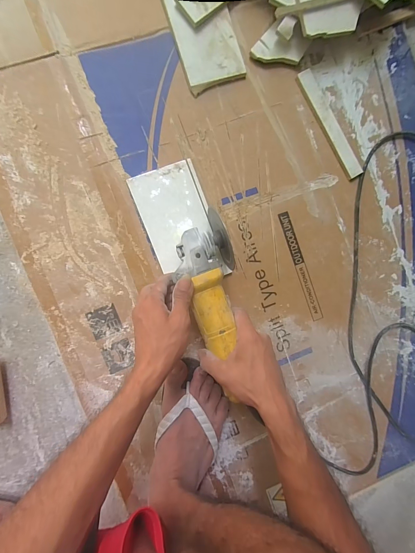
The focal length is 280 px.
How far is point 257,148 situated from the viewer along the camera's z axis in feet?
1.56

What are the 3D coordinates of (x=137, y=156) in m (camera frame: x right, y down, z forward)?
(-0.114, -0.195, 0.451)

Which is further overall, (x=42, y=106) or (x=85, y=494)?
(x=42, y=106)

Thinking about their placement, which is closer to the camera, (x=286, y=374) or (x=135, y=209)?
(x=135, y=209)

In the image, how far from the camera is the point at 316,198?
0.49 m

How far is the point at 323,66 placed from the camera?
482 mm

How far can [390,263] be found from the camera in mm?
512

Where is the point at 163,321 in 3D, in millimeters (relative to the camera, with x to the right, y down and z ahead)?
(-55, 56, 344)

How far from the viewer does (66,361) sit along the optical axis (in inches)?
17.58

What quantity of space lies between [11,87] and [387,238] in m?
0.67

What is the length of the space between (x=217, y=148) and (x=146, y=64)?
6.76 inches

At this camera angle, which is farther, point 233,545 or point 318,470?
point 318,470

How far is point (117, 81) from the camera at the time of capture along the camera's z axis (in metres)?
0.44

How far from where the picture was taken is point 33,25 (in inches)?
16.45

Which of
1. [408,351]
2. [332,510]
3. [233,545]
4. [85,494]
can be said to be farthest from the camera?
[408,351]

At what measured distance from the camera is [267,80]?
1.546 feet

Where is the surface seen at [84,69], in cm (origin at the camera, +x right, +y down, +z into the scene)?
(-19.1, -32.2, 43.1)

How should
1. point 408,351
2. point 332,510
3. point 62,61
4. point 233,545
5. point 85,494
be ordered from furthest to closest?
point 408,351, point 62,61, point 332,510, point 85,494, point 233,545

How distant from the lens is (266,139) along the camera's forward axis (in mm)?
478

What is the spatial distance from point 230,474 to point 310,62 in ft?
2.40

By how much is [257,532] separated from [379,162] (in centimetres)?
56.2

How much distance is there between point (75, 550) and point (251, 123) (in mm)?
592

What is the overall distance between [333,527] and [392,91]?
663 millimetres
